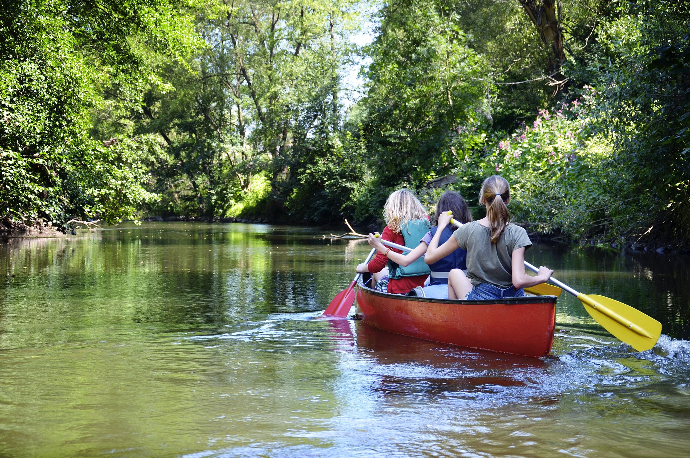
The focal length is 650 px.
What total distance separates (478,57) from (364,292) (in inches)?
713

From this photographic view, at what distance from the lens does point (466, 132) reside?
2378cm

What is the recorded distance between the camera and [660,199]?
10148 millimetres

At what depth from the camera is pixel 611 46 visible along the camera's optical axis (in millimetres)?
19203

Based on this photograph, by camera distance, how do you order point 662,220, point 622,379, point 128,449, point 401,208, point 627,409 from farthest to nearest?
1. point 662,220
2. point 401,208
3. point 622,379
4. point 627,409
5. point 128,449

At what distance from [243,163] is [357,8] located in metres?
11.3

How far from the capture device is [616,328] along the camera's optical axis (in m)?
5.45

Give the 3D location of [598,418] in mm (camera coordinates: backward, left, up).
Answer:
(-3775, -1462, -1093)

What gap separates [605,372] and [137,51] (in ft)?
53.8

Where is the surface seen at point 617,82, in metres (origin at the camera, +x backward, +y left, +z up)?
(-9.91, -4.12, 2.22)

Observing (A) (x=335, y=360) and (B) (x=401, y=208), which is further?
(B) (x=401, y=208)

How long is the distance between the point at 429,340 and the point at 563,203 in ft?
31.6

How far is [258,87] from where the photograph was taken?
122ft

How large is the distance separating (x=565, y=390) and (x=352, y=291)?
11.7ft

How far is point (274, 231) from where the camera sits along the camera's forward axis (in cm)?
2864

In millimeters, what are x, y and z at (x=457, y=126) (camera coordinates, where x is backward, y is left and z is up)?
(-24406, -4187, 3827)

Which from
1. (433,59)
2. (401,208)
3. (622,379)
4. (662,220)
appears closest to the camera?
(622,379)

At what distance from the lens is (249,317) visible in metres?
7.30

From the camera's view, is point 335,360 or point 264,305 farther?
point 264,305

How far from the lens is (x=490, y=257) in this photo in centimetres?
525

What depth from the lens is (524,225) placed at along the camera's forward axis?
17.2 metres

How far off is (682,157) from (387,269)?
12.9 feet

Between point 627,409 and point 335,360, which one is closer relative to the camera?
point 627,409
